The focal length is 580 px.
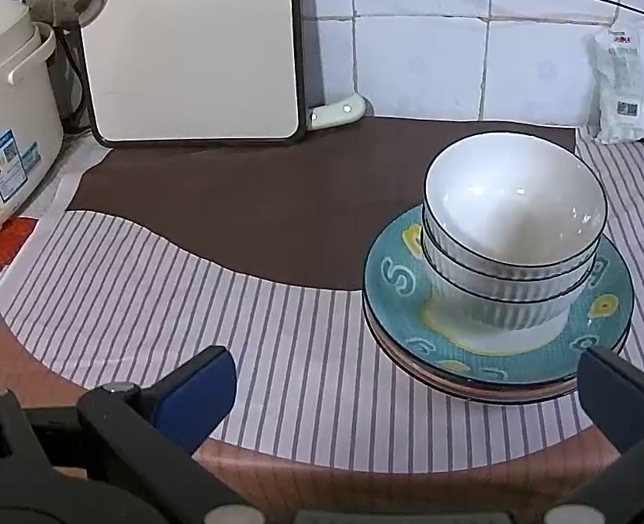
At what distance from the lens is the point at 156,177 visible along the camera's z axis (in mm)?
609

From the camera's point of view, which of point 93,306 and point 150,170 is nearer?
point 93,306

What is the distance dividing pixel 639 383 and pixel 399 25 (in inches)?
22.04

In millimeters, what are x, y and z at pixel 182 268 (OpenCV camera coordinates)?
(-121, 6, 499)

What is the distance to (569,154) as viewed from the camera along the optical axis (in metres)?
0.353

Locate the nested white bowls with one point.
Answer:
(511, 236)

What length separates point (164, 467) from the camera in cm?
7.8

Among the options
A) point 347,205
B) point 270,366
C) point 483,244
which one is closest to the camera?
point 483,244

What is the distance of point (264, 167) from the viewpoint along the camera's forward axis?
1.968 feet

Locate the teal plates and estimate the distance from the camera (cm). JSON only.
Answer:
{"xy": [608, 310], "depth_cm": 36.6}

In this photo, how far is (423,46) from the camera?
0.600m

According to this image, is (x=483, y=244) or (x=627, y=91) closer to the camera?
(x=483, y=244)

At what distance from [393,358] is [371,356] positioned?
4.3cm

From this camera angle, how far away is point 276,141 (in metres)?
0.630

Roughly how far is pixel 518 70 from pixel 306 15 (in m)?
0.242

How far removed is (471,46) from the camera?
589mm

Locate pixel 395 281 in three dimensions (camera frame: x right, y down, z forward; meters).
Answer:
(0.053, 0.014, 0.421)

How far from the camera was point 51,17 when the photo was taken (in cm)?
55.7

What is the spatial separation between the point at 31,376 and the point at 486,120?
1.768 feet
